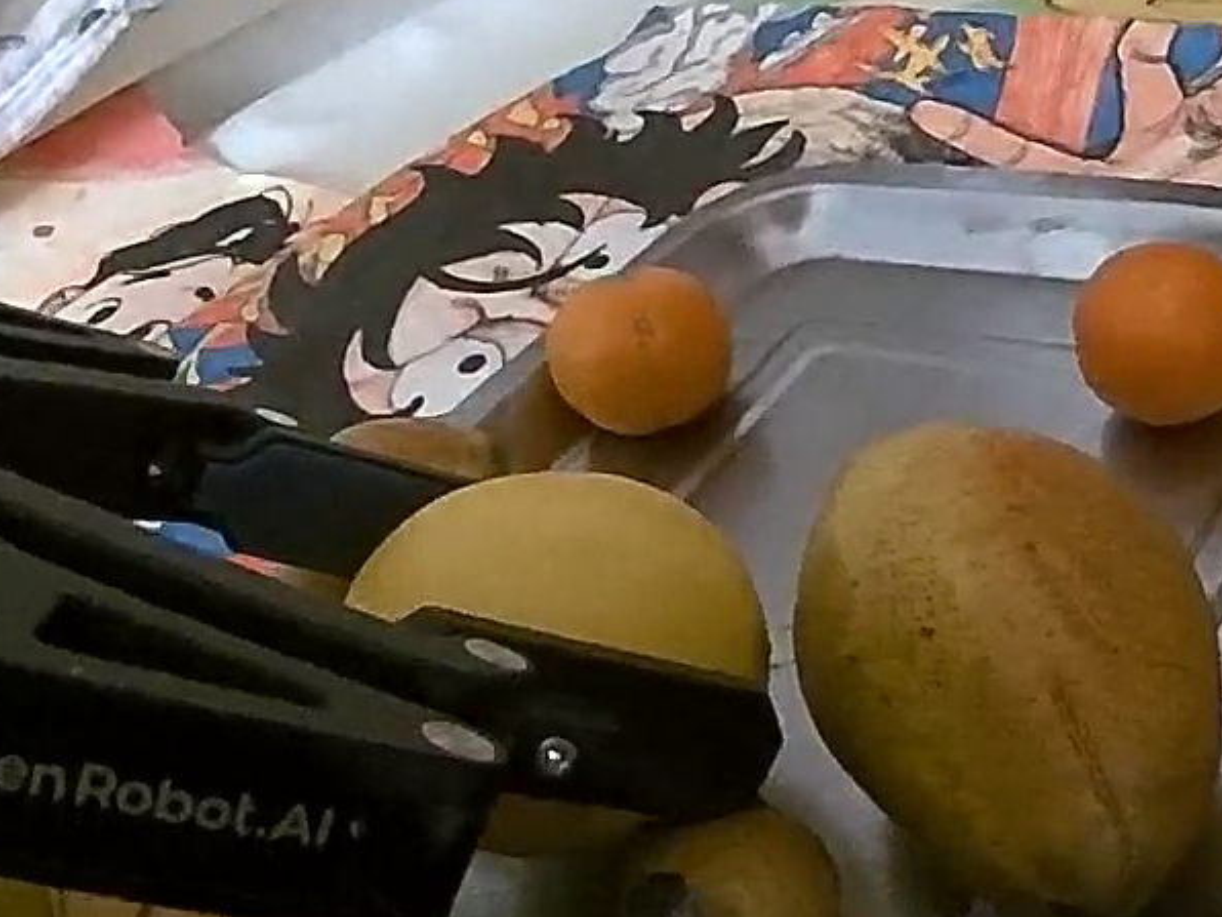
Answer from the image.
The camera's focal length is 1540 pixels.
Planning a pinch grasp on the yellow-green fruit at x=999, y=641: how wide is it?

About 6.3 cm.

